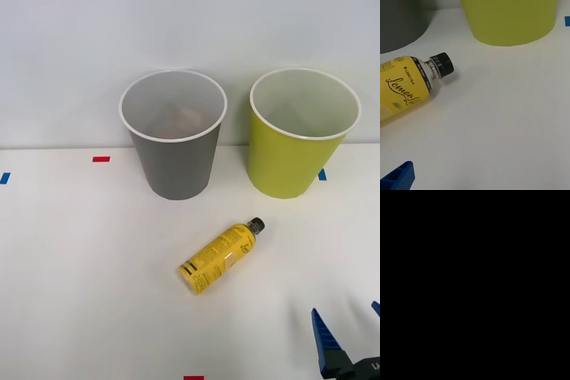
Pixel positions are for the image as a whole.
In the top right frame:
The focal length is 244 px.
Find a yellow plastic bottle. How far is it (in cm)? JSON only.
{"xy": [395, 90], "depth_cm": 28.3}
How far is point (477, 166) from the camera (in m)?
0.25
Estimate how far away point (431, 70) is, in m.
0.32
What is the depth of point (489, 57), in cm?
38.9
